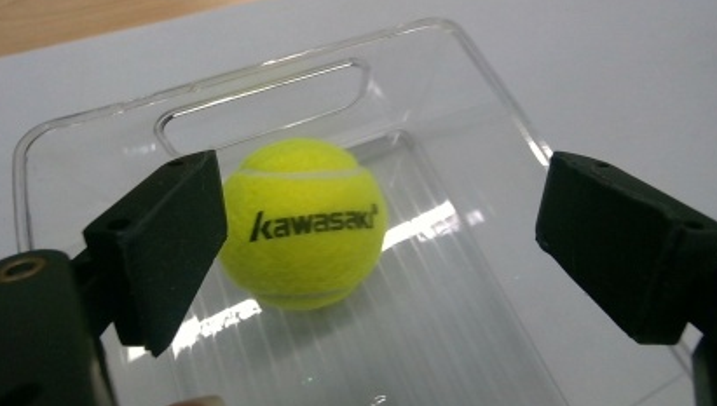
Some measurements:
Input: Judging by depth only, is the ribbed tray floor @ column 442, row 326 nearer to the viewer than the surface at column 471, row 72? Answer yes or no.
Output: yes
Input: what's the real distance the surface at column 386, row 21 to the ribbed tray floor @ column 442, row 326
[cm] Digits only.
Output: 19.5
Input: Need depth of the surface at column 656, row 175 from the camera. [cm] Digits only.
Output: 22.3
